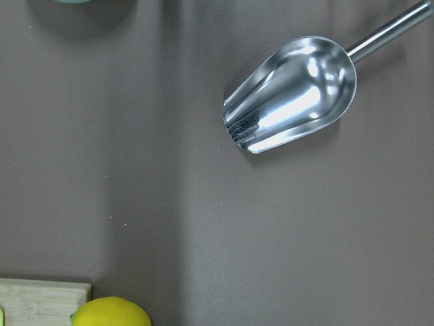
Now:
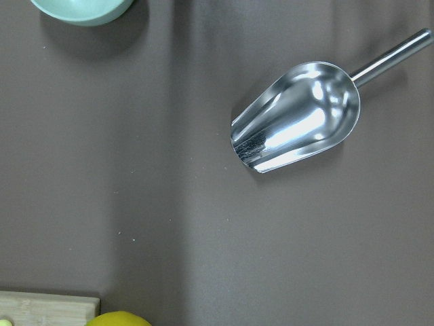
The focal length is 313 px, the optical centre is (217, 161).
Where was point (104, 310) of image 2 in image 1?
[96, 294]
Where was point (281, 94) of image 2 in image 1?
[274, 72]
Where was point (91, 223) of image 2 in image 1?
[81, 207]
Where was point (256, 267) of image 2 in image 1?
[251, 251]
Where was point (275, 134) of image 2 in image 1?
[269, 114]
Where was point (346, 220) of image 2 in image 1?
[342, 202]
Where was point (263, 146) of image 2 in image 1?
[256, 126]
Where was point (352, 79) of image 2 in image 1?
[348, 55]
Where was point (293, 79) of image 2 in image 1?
[288, 55]
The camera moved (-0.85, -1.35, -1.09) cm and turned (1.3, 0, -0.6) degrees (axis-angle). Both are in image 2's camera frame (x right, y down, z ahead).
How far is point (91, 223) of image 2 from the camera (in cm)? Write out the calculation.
Match in image 1: (81, 207)
Lens distortion: small
Without the rotation = (81, 207) rotated by (-1.3, 0, 0.6) degrees = (80, 213)
Shift in x = 80 - 91 = -11 px
Pixels from centre = 80 - 217 = -137 px
Depth = (focal length · move right - pixels from centre · move ahead) / shift = (313 · (-0.85) - (-137) · (-1.09)) / (-11) = (-266.05 - 149.33) / (-11) = -415.38 / (-11) = 37.8 cm
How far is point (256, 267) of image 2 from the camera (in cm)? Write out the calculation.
Match in image 1: (251, 251)
Lens distortion: small
Without the rotation = (251, 251) rotated by (-1.3, 0, 0.6) degrees = (250, 259)
Shift in y = 259 - 267 = -8 px, too small to triangulate
Estimated depth ≈ 38.0 cm
